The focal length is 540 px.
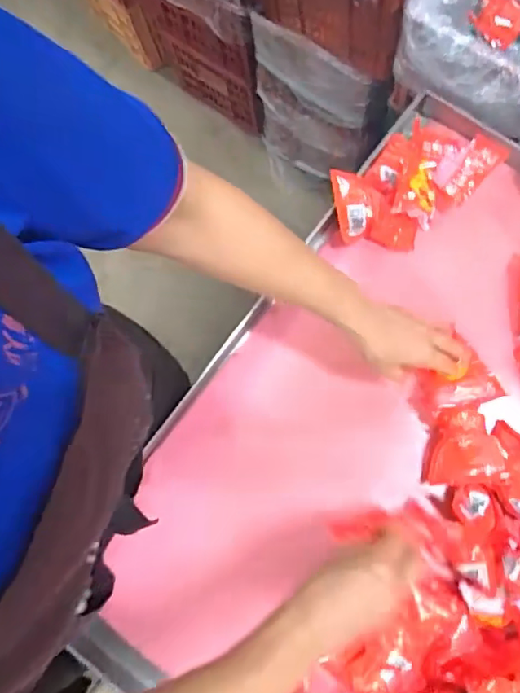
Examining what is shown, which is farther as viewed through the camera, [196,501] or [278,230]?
[196,501]

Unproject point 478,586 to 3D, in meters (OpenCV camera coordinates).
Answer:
(0.239, 0.259, 0.583)

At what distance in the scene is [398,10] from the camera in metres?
0.923

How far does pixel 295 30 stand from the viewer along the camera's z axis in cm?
111.6

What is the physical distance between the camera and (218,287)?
887 millimetres

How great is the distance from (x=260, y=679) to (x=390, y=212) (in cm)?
53.7

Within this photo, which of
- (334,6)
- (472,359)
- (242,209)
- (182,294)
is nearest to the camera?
(242,209)

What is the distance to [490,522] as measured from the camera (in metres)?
0.596

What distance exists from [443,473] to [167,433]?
0.337 meters

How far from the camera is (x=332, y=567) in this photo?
477mm

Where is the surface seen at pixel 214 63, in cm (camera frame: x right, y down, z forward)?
(-12.0, -77.0, 142.3)

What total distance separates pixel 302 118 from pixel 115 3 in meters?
0.631

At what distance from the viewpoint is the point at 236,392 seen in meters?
0.698

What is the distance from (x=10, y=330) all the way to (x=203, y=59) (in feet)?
4.687

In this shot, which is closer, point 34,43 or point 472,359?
point 34,43

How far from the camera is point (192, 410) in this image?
2.288 ft

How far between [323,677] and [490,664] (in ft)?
0.602

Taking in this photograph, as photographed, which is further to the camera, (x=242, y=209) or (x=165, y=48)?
(x=165, y=48)

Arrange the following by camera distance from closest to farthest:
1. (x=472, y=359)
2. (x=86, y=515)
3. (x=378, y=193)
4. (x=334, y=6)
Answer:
(x=86, y=515) < (x=472, y=359) < (x=378, y=193) < (x=334, y=6)

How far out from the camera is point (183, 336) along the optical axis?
2.916 feet

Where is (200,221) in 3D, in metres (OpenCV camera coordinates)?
(-0.047, -0.103, 0.437)

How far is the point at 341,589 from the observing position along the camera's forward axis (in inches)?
18.16

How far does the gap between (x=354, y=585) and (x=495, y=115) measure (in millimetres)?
748
